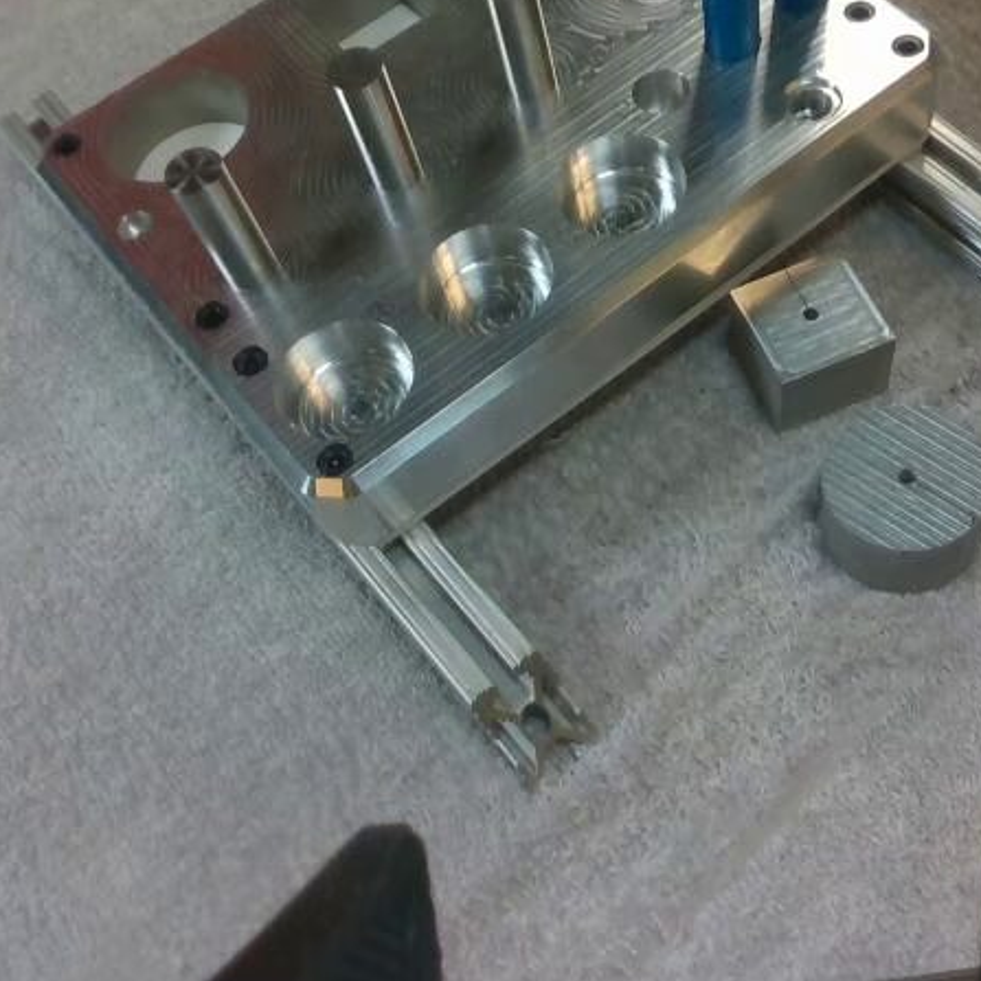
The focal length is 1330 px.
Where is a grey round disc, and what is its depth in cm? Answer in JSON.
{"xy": [909, 475], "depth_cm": 38.7}
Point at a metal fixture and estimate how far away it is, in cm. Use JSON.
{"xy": [810, 339], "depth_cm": 41.1}
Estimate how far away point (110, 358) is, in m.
0.470
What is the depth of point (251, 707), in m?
0.402
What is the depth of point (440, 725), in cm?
39.4
